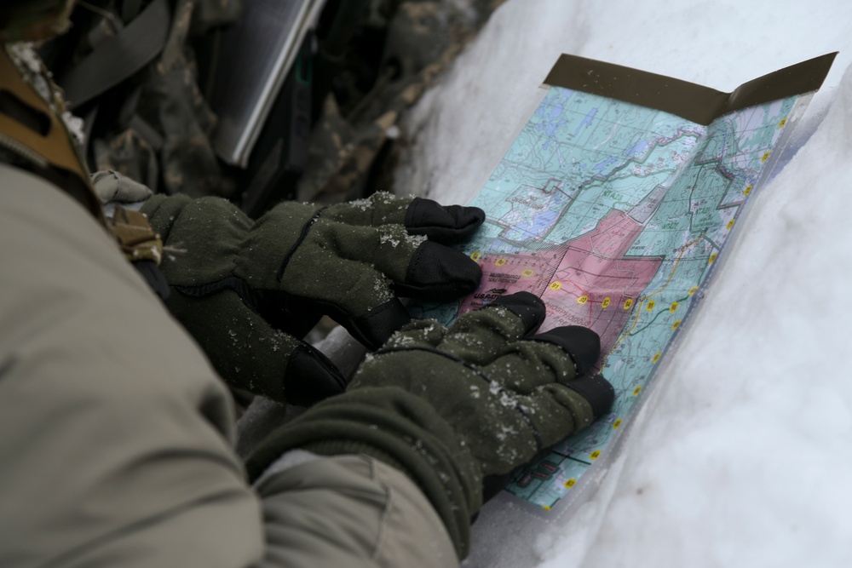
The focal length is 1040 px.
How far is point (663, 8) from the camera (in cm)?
93.9
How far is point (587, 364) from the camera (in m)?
0.712
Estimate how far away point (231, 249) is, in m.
0.792
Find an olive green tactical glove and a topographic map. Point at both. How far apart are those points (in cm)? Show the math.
Olive green tactical glove: pixel (458, 404), depth ≈ 63.8 cm
Topographic map: pixel (613, 237), depth ≈ 79.8 cm
Difference in the image plane ≈ 16.5 cm
Depth difference = 79.8 - 63.8 = 16.0 cm
Straight-line distance = √(difference in the image plane² + depth difference²) = √(16.5² + 16.0²) = 23.0 cm
